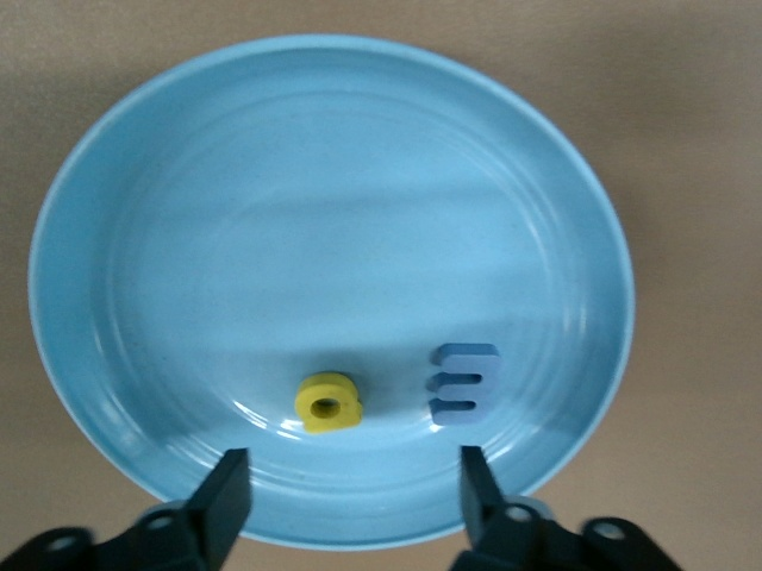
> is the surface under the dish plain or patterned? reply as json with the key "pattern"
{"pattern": "plain"}
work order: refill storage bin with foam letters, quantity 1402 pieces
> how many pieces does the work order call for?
1402 pieces
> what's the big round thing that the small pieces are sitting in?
a plate or shallow bowl
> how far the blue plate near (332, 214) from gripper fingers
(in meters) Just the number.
0.088
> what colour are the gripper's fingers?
black
